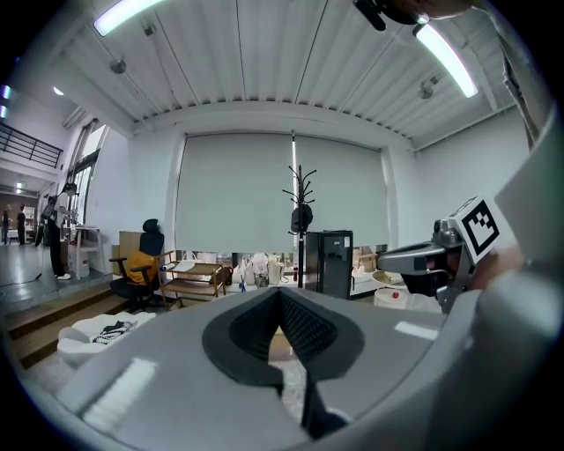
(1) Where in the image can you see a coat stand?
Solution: column 300, row 217
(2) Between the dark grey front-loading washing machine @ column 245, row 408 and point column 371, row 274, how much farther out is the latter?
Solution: Not in the image
